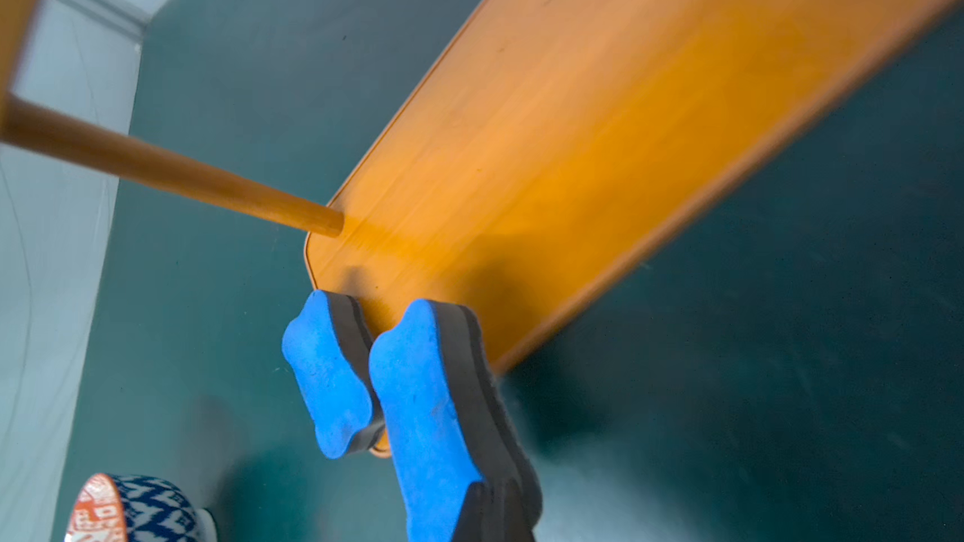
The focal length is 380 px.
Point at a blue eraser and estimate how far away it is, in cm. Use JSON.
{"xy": [327, 337], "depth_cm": 17.5}
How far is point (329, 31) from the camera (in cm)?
27.4
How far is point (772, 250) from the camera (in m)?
0.114
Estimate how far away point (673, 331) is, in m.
0.126
